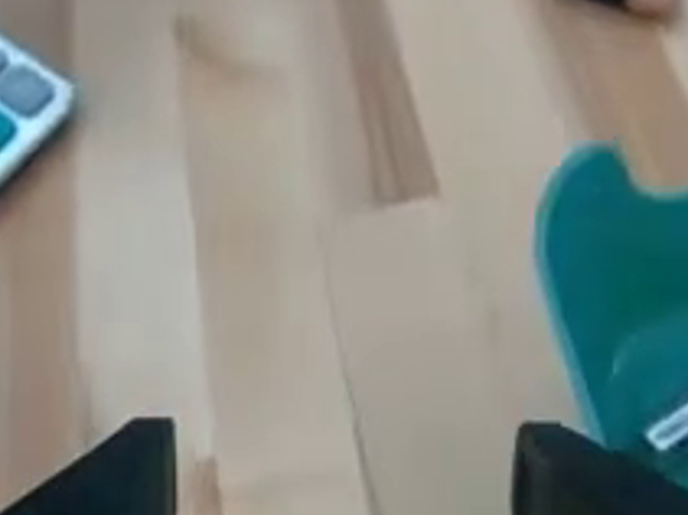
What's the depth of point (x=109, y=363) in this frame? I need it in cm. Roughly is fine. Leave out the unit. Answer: 36
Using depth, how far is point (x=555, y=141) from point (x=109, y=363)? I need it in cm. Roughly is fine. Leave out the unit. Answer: 17
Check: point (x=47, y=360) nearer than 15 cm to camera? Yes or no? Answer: No
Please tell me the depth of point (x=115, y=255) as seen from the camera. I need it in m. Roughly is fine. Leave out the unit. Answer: 0.38
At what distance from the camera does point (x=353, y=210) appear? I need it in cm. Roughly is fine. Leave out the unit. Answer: 38
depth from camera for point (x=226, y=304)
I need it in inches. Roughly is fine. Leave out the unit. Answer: 14
